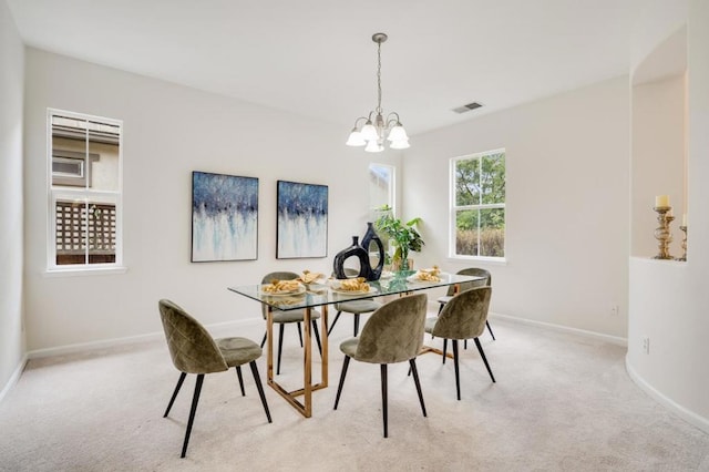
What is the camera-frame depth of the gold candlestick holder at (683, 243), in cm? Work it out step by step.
Edges: (683, 224), (681, 261)
True size parallel to the image plane ≈ 26.1 cm
Size in the image = √((683 - 681)² + (261 - 224)²) = 37 px
Focal length ≈ 360 px
Distance = focal length × true size / size in the image = 360 × 26.1 / 37 = 253.9 cm
